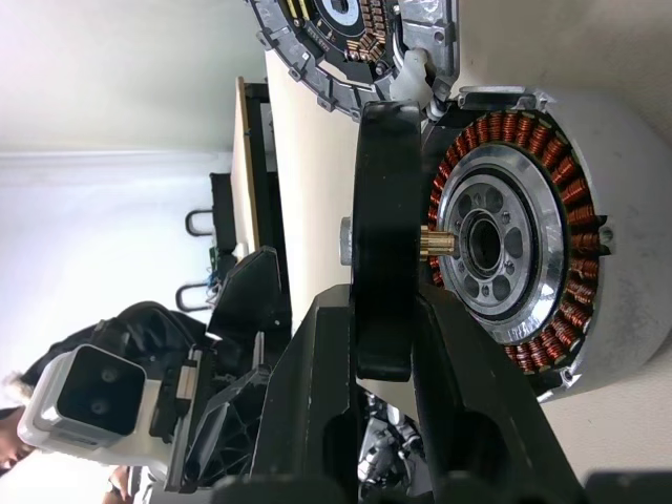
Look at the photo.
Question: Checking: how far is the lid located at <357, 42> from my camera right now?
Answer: 6 inches.

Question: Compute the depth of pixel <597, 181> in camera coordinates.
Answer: 4 inches.

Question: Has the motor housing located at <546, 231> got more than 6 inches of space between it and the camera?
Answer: No.

